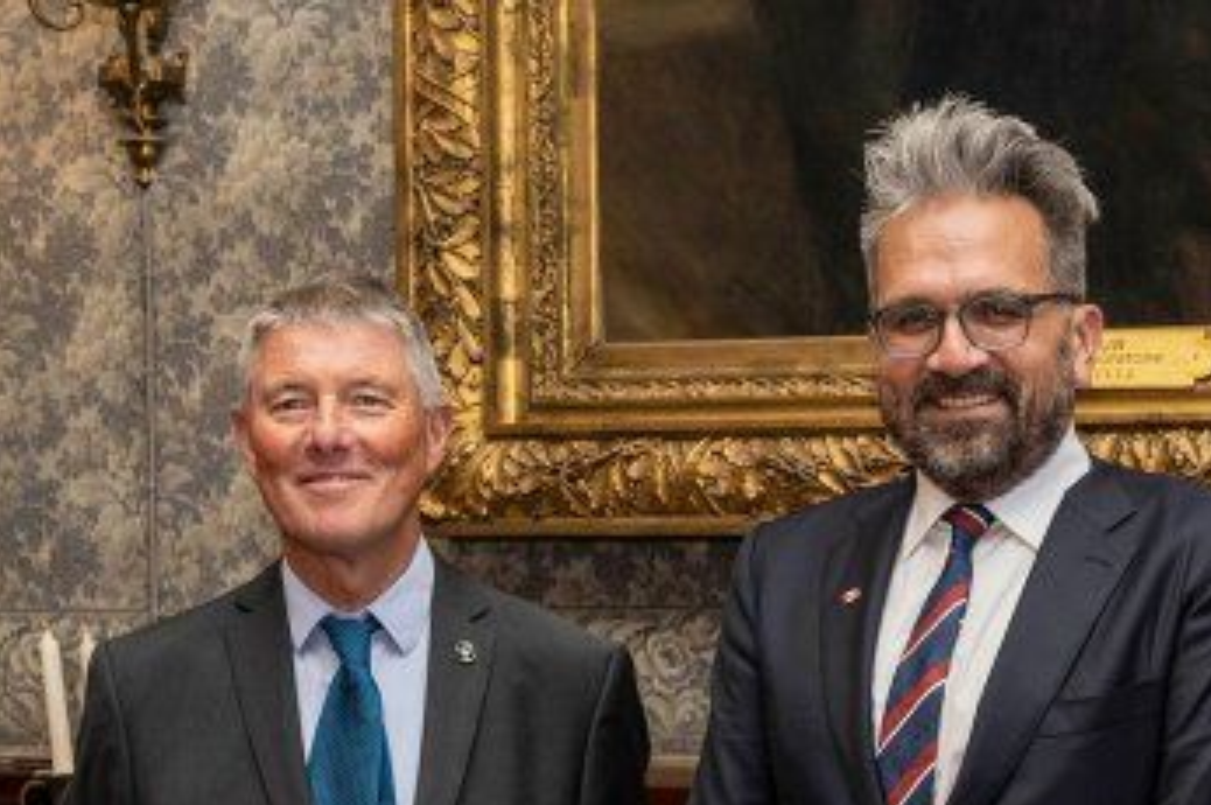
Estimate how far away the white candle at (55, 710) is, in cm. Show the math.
Opposite edges: (48, 628), (63, 774)
Real span: about 20.8 cm
Span in the image = sqrt((63 - 48)^2 + (774 - 628)^2) = 147 px
Focal length: about 2570 px
Depth = focal length * real span / span in the image = 2570 * 20.8 / 147 = 363.6 cm
